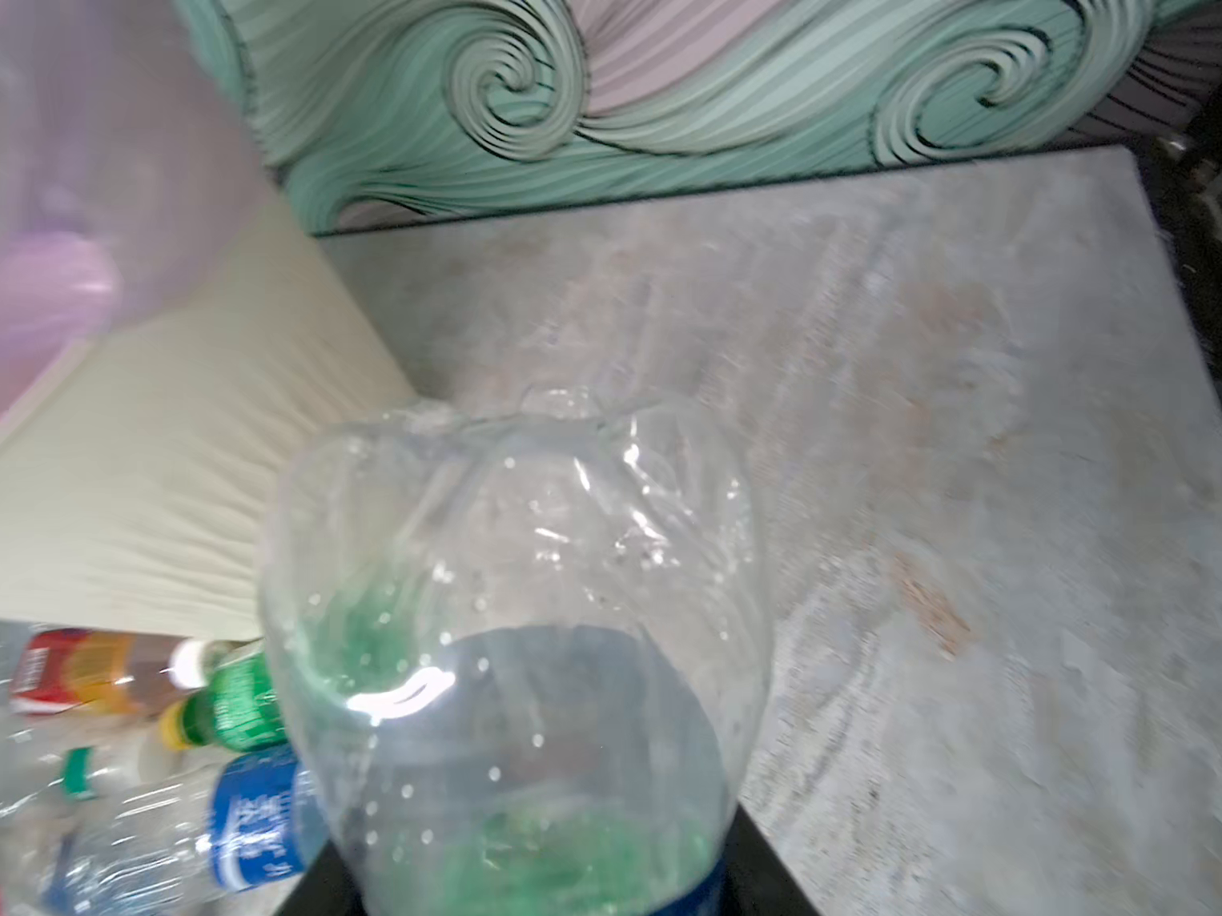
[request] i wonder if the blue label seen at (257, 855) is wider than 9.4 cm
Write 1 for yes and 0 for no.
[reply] 0
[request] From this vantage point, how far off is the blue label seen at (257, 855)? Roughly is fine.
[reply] ~28 cm
